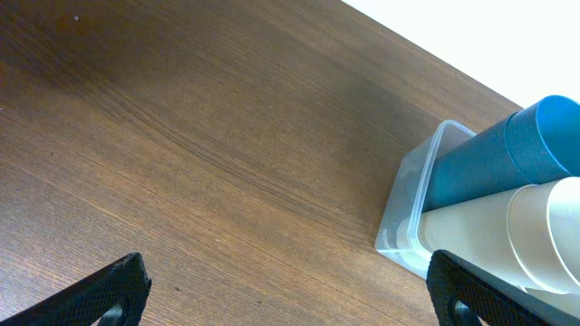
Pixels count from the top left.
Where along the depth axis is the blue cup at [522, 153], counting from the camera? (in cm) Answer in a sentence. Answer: The range from the camera to the blue cup at [522, 153] is 26.6 cm.
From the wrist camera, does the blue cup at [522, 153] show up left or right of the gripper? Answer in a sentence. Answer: Horizontally, the blue cup at [522, 153] is offset from the gripper to the right.
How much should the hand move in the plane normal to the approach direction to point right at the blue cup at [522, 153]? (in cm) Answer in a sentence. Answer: The sideways and vertical offset from the gripper's axis to the blue cup at [522, 153] is 21.3 cm to the right and 3.7 cm down.
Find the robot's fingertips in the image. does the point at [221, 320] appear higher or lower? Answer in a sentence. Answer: The point at [221, 320] is lower in the image.
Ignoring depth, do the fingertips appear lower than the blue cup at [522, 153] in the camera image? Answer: Yes.
